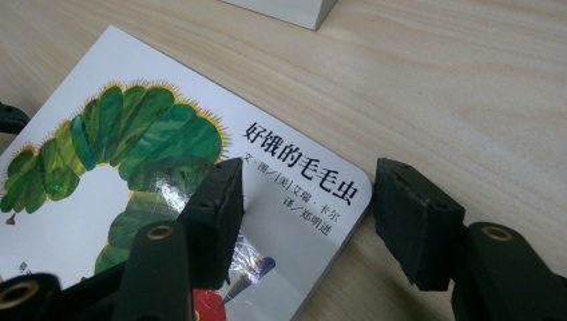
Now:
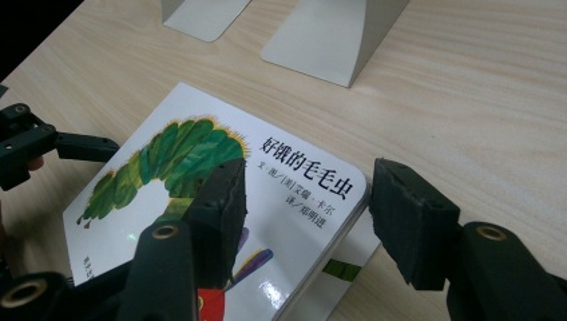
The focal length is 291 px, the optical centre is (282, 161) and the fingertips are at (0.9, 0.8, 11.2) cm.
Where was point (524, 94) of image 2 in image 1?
[544, 34]
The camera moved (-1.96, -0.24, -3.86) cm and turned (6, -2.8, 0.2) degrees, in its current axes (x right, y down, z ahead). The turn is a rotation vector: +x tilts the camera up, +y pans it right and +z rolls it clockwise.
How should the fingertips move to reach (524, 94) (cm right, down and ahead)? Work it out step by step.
Match in image 1: (544, 34)
Lens distortion: small
Without the rotation = (544, 34) rotated by (-6, 2.8, -0.2) degrees = (559, 63)
Parallax in x = 559 - 524 = 35 px
Pixels from centre = 559 - 282 = 277 px
Depth = (focal length * move right - pixels from centre * move ahead) / parallax = (291 * (-1.96) - 277 * (-3.86)) / 35 = (-570.36 - (-1069.22)) / 35 = 498.86 / 35 = 14.3 cm
Right of the camera: about 12.1 cm
Down from the camera: about -3.3 cm
Offset = (right, down, depth) - fingertips = (12.1, -3.3, 14.3) - (0.9, 0.8, 11.2) = (11.2, -4.1, 3.1) cm
Would closing now pinch that exact spot? no
